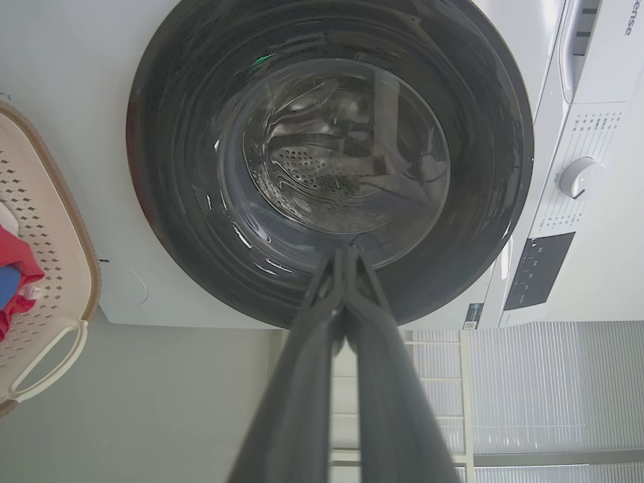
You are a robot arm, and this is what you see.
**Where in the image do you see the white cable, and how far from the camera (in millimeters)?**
can't see any white cable

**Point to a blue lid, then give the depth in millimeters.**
not in this picture

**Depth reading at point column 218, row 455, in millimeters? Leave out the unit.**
1184

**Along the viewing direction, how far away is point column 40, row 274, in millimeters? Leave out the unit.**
419

